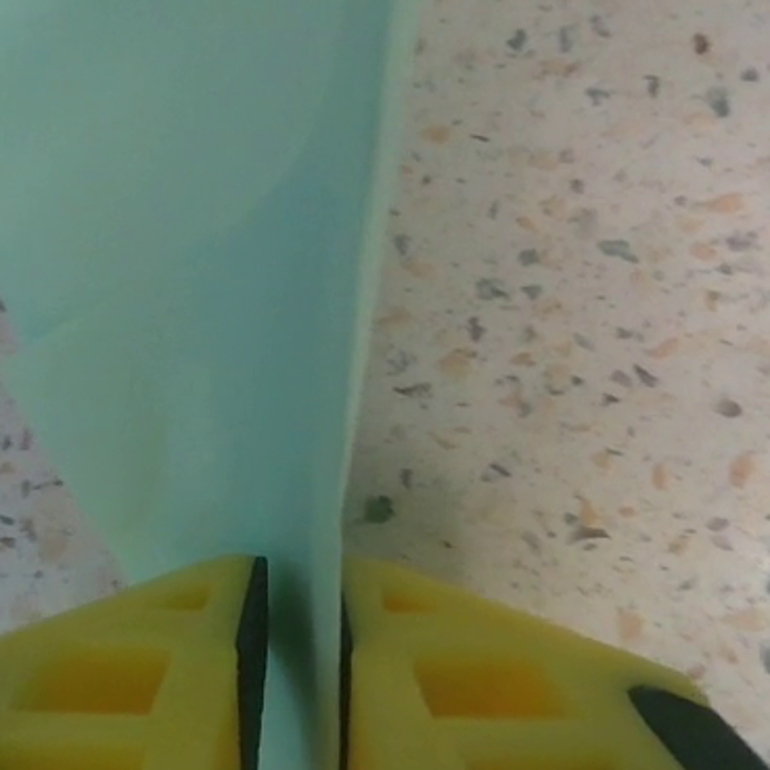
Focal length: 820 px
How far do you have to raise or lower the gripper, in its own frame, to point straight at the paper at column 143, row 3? Up by 5.8 centimetres
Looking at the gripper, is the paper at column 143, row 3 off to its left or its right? Left
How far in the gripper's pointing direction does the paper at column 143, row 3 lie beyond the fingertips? 5.1 centimetres
